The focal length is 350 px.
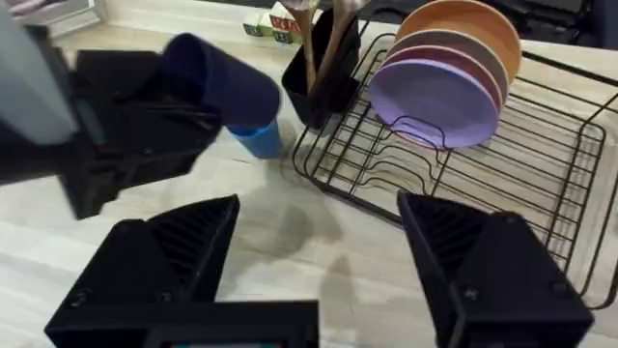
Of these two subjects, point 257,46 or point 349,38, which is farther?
point 257,46

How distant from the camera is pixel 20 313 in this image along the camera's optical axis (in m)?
0.53

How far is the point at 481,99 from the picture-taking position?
1.433 ft

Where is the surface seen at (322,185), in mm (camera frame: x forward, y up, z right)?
(517, -24, 13)

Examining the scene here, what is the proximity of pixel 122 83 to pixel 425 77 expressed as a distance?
0.36 metres

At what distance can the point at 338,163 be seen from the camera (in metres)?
0.56

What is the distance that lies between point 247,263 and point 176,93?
1.052ft

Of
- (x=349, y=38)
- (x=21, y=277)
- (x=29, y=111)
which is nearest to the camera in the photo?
(x=29, y=111)

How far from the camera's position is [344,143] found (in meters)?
0.57

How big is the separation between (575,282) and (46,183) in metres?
0.83

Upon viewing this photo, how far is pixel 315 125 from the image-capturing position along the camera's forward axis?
53.6 centimetres

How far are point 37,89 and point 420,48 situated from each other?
397 mm

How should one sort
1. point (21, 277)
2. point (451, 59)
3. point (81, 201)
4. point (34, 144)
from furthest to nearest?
1. point (21, 277)
2. point (451, 59)
3. point (81, 201)
4. point (34, 144)

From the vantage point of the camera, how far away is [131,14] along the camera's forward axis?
71.9 centimetres

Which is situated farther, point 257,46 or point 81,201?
point 257,46

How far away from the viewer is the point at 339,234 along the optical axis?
0.53 m

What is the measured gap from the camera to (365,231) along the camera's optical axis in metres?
0.53

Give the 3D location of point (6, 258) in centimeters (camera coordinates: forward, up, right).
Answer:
(56.1, -14.3, -48.8)

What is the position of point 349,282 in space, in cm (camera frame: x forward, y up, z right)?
(50.3, -16.2, 5.1)

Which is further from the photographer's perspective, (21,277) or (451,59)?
(21,277)

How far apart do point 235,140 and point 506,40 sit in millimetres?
425

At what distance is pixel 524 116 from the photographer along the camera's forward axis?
0.56 meters

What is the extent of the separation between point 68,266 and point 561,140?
789 millimetres
